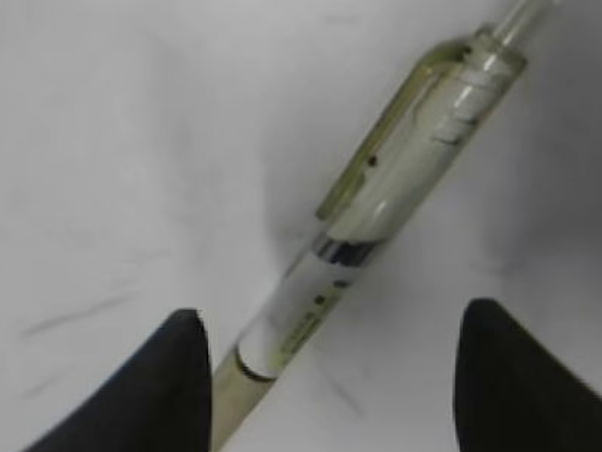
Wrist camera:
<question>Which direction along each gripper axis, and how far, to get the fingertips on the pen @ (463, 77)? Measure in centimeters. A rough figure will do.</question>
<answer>Right: 2 centimeters, up: 4 centimeters, forward: 2 centimeters.</answer>
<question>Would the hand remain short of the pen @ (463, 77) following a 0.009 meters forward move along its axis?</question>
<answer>Yes.</answer>
